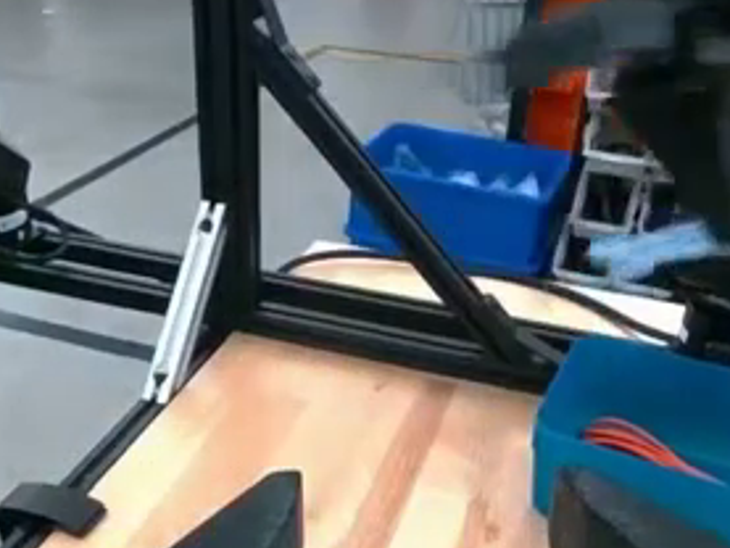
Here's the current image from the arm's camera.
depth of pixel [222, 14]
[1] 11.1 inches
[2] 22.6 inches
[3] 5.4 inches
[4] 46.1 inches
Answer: 2
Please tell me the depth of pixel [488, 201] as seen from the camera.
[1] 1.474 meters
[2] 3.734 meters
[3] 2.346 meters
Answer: 3
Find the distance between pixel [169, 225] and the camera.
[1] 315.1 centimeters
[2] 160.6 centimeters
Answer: 1
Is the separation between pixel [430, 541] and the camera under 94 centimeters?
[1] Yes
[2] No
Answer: 1
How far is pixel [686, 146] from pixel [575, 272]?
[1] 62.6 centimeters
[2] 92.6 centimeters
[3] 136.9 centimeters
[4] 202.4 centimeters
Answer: 4
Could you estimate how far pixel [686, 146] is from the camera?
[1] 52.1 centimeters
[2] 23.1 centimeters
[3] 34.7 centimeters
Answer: 3
